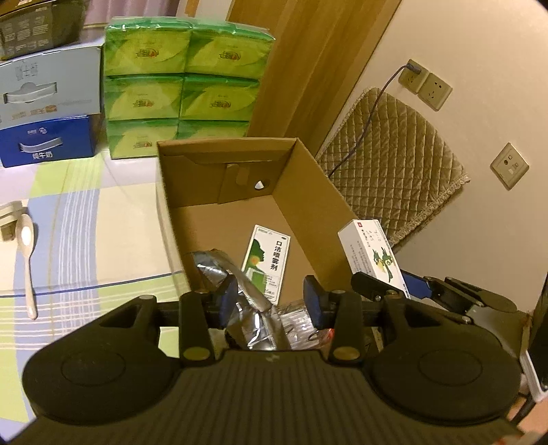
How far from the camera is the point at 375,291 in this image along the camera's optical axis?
0.183 metres

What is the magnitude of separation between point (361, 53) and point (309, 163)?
0.588 meters

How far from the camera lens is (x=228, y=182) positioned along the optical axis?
376mm

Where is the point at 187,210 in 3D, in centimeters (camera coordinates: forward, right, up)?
(37.7, -13.2, 1.3)

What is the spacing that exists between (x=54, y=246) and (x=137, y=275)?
0.138 meters

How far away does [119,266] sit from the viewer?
0.288 m

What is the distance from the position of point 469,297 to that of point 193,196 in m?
0.364

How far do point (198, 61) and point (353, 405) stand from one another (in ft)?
1.345

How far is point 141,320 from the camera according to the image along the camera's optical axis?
0.073 meters

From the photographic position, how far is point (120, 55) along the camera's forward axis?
0.843 ft

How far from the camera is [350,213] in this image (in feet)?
1.005

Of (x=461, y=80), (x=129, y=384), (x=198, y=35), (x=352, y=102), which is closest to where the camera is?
(x=129, y=384)

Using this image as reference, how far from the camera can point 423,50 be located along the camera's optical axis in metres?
0.522

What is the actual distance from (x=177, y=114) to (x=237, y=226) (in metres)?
0.211

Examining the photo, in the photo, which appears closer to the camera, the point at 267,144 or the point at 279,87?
the point at 267,144

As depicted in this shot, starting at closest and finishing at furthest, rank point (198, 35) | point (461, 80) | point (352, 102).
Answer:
point (198, 35) → point (461, 80) → point (352, 102)

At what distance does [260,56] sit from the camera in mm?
344

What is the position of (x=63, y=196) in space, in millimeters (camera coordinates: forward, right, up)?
(306, -336, 35)

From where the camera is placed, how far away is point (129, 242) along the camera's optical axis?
0.314 meters

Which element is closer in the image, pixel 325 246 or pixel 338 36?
pixel 325 246

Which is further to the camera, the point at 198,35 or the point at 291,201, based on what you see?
the point at 291,201

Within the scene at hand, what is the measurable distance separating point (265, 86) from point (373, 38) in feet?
1.295

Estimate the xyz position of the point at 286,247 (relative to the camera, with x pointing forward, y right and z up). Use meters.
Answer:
(0.357, 0.018, -0.040)
